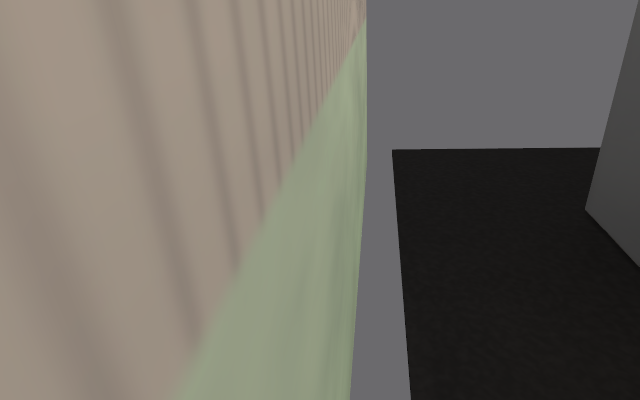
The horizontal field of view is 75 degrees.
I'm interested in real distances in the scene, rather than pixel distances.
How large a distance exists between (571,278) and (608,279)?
0.629 feet

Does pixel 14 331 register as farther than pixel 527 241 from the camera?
No

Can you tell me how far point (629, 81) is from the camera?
8.121ft

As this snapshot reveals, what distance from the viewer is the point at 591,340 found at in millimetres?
1918

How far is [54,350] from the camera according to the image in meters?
0.151

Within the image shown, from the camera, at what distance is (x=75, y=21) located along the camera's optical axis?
16.0 centimetres

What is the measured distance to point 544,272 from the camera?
2.385 metres

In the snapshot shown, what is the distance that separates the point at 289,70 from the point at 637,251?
2667 mm

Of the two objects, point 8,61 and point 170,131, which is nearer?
point 8,61

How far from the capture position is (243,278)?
36.3cm

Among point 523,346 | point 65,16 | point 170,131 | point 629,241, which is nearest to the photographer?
point 65,16

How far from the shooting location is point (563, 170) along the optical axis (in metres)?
3.647

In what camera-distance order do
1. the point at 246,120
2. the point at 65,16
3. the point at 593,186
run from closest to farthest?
the point at 65,16 < the point at 246,120 < the point at 593,186

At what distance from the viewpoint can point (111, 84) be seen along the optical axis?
0.182 m

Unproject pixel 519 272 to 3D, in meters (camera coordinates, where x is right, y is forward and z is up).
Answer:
(1.155, 2.398, -0.420)

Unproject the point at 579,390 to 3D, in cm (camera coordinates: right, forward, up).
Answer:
(105.8, 168.9, -77.7)

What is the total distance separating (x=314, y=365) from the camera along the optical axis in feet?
2.562

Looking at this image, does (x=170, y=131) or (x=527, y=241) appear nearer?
(x=170, y=131)

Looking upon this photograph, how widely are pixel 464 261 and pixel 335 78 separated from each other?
1.777 m

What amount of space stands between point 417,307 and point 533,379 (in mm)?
613

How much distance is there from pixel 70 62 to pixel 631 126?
9.937ft

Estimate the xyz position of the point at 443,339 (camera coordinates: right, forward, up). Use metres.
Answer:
(0.588, 1.974, -0.665)

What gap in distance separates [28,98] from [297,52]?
1.627 ft
